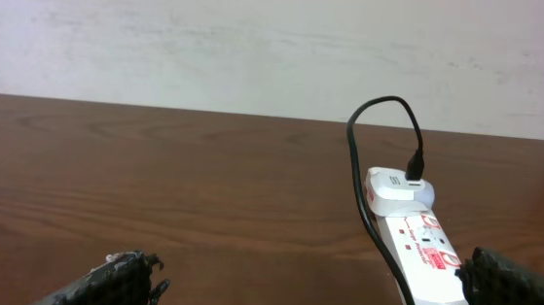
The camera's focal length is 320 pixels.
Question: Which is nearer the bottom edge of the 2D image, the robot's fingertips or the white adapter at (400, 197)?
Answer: the robot's fingertips

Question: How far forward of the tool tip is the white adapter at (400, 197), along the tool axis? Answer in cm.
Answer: 22.4 centimeters

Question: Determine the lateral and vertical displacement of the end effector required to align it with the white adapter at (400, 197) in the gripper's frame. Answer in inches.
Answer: 4.1 inches right, 4.0 inches down

